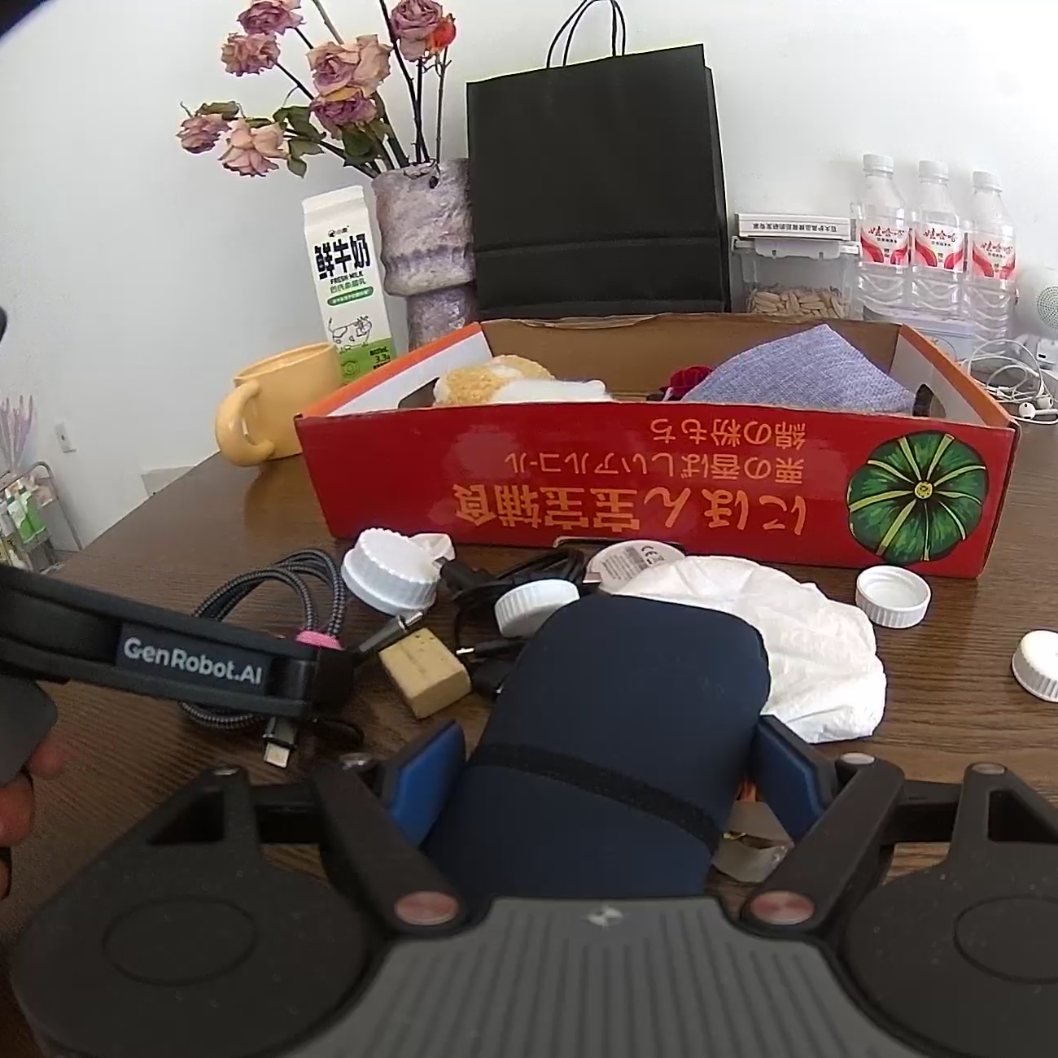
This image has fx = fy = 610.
In the photo, the box near (712, 479) appears, relative to the beige plug adapter, more to the right.
In this shot, the vertical image direction of the box near (712, 479) with respect to the beige plug adapter is up.
